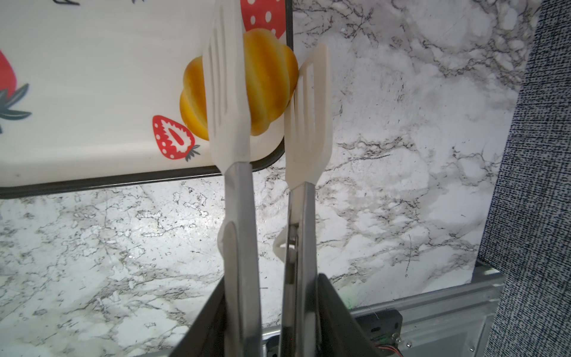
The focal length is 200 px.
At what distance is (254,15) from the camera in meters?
0.170

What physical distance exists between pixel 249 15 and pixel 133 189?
177 millimetres

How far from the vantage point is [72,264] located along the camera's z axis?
18.4 centimetres

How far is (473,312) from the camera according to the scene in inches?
13.34

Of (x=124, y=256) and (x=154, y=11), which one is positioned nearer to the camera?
(x=154, y=11)

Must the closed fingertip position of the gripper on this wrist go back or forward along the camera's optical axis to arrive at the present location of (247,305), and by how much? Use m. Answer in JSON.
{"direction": "back", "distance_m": 0.032}

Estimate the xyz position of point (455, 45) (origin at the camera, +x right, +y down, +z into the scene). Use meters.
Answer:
(0.201, -0.132, 0.224)

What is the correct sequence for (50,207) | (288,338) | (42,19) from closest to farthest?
(288,338), (42,19), (50,207)

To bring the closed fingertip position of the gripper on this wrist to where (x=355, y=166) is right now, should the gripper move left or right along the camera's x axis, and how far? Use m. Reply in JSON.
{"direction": "right", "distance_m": 0.091}

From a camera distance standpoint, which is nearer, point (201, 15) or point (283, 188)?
point (201, 15)

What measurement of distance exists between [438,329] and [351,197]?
0.959 feet

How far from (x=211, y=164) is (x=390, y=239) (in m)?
0.242

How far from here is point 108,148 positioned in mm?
167

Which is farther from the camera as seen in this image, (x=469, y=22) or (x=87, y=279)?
(x=469, y=22)

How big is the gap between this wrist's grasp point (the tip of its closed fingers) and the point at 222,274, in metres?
0.149

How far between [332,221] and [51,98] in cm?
27.4

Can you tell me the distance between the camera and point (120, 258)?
0.630 feet

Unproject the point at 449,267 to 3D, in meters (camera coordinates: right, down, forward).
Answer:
(0.263, 0.137, 0.303)

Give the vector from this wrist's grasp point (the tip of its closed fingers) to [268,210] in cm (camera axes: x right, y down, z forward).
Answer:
(-0.8, -1.1, 12.1)

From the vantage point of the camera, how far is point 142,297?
205 mm

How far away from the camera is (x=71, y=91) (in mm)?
154

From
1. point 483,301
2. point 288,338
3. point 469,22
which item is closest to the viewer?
point 288,338

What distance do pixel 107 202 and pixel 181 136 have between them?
3.41 inches

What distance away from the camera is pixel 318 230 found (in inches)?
9.29

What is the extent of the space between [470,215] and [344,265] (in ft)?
0.668

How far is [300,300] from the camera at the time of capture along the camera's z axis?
0.075 metres

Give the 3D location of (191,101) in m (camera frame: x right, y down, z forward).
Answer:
(-0.056, -0.043, 0.131)
